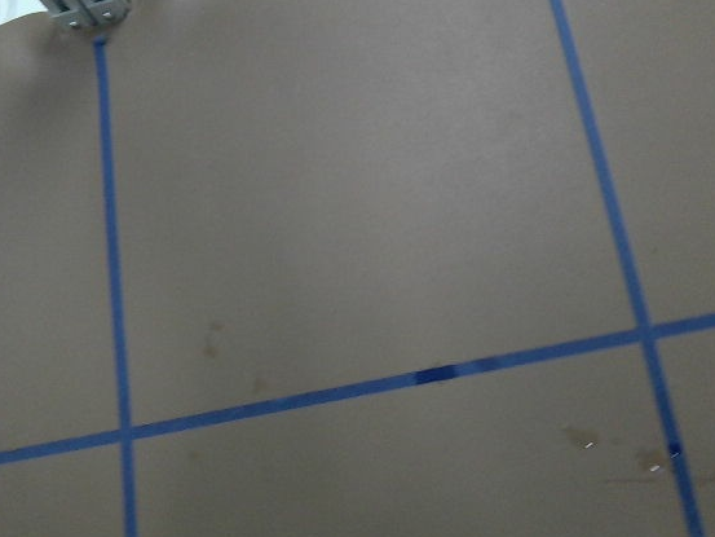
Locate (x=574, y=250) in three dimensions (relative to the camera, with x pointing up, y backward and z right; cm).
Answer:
(1.4, -45.8, 16.4)

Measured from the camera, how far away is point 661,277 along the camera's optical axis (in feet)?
1.473

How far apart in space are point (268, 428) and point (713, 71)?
1.466 ft

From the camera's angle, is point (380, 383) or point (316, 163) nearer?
point (380, 383)

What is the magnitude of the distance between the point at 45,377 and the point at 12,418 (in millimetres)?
40

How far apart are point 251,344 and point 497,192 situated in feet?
0.740

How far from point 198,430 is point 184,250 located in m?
0.142

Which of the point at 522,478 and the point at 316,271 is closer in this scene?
the point at 522,478

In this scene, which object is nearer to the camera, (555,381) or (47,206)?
(555,381)

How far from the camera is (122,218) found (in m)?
0.489

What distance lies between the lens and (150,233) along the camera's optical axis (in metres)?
0.484

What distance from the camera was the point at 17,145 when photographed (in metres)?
0.512

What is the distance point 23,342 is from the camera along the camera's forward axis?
0.469 m

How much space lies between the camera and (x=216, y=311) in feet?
1.525

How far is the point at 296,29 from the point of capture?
520 mm

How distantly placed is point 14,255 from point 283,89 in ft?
0.865

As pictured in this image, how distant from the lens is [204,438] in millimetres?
442

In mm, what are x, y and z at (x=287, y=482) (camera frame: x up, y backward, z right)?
(-156, -431, -51)

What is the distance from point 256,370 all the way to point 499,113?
0.925ft

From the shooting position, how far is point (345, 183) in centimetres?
48.3

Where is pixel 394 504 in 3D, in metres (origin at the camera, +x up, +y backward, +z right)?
(-0.168, -0.424, 0.027)
